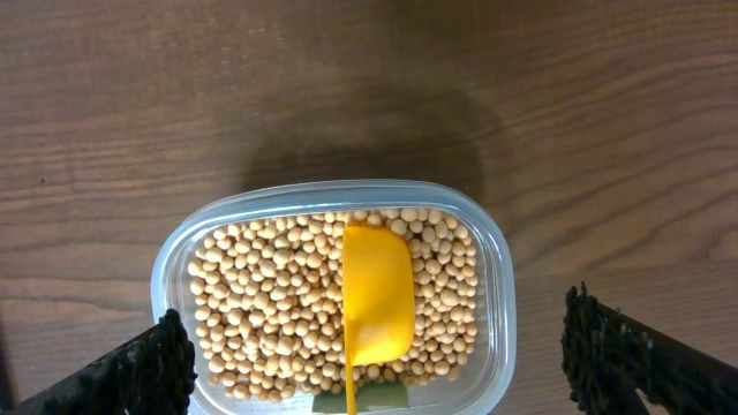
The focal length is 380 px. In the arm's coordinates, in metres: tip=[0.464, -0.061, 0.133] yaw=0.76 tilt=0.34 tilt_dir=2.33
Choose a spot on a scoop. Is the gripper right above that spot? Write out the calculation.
Scoop: at (377, 269)
Spot straight below the gripper: (365, 271)
Offset right in the picture ≈ 0.005 m
Offset up in the picture ≈ 0.001 m
Picture right, in the arm's axes = (cos(yaw), sin(yaw)) = (cos(0.76), sin(0.76)) = (0.725, 0.689)
Picture up, in the arm's axes = (-sin(yaw), cos(yaw)) = (-0.689, 0.725)
Move = offset right * picture right + offset up * picture up = 0.005 * (0.725, 0.689) + 0.001 * (-0.689, 0.725) = (0.003, 0.004) m
Goal = tip + move = (0.464, -0.061) + (0.003, 0.004) = (0.467, -0.057) m
Length of the move = sqrt(0.003^2 + 0.004^2) = 0.005 m
Lined up (within 0.02 m)? 0.005 < 0.02, so yes
